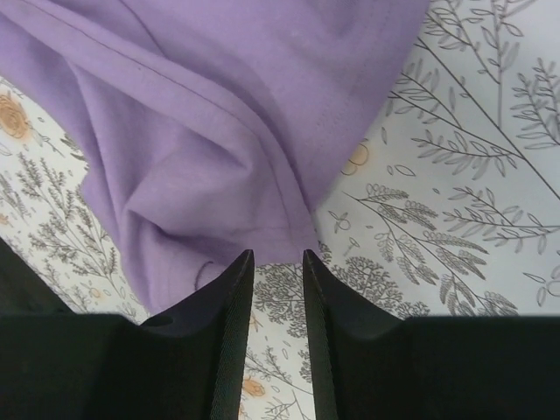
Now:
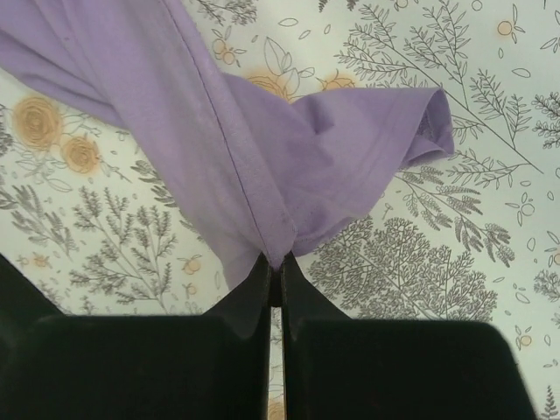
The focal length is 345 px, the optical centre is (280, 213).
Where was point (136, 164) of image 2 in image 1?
[65, 137]
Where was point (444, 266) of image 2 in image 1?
hidden
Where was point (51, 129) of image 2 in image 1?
out of view
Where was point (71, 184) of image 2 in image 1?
[9, 148]
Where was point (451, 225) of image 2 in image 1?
[436, 282]
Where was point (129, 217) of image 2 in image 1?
[68, 193]
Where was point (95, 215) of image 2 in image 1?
[38, 185]
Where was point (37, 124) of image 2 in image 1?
out of view
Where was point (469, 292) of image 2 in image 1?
hidden
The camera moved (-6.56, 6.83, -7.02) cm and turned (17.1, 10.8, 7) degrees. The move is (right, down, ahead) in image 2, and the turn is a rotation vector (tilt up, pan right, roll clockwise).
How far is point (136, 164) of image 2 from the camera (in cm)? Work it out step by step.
Same point in image 1: (65, 137)
Lens distortion: small
Without the rotation = (65, 137) rotated by (-17.1, -10.8, -7) degrees = (-38, 273)
Shift in x = -38 - 136 = -174 px
Pixels from centre = -38 - 280 = -318 px
Depth = (focal length * move right - pixels from centre * move ahead) / shift = (345 * (-6.56) - (-318) * (-7.02)) / (-174) = (-2263.2 - 2232.36) / (-174) = -4495.56 / (-174) = 25.8 cm
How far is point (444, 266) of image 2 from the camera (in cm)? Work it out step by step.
Same point in image 1: hidden, so can't triangulate
Depth: about 24.0 cm
